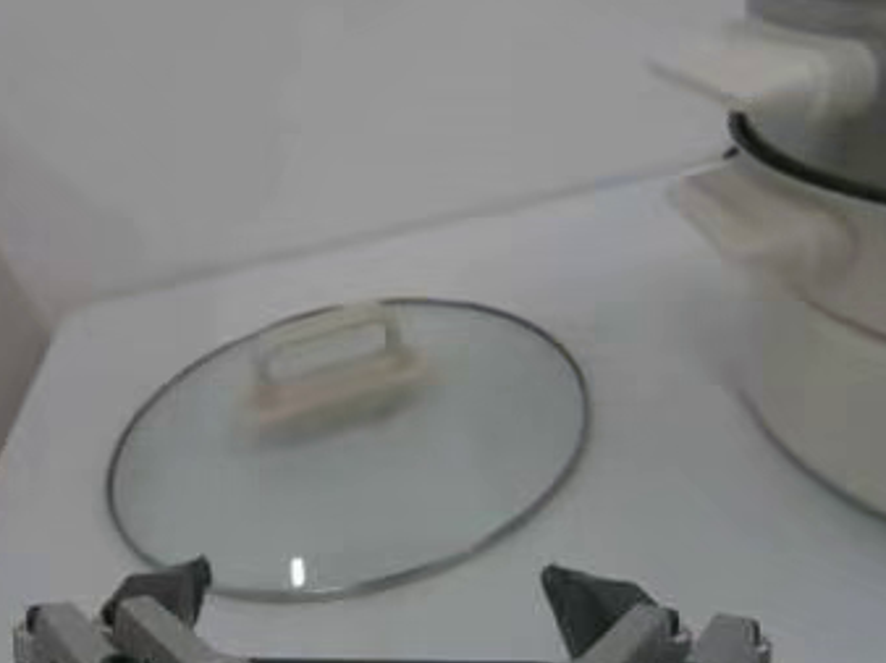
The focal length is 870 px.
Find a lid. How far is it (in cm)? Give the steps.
Pixel: (363, 436)
Edges: (112, 507), (585, 389)
Span in the image = sqrt((585 - 112)^2 + (507 - 389)^2) = 487 px
Physical span ≈ 27.3 cm
Depth = focal length * physical span / span in the image = 870 * 27.3 / 487 = 48.8 cm
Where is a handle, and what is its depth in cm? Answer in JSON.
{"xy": [782, 239], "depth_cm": 31.9}
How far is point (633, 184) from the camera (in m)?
0.71
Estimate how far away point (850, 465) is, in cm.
35.9
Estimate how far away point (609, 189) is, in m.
0.71
